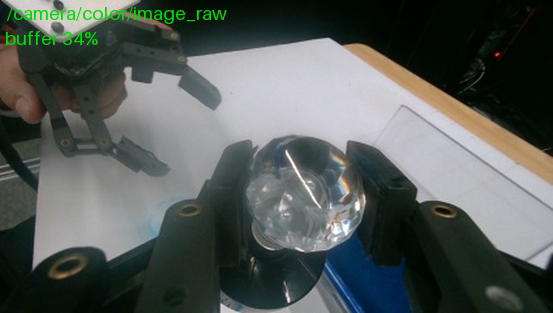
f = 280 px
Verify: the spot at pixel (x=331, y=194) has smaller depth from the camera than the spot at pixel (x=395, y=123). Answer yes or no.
yes
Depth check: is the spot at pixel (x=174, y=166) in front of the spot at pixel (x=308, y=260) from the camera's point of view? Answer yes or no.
no
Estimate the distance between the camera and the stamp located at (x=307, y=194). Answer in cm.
That's 8.0 cm.
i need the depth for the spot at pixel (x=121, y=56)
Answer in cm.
Close to 21.7 cm.
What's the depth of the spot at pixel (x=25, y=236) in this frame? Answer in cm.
I'd estimate 30.9 cm.
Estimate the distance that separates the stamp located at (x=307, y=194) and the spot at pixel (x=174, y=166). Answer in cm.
Straight line: 23.9 cm.
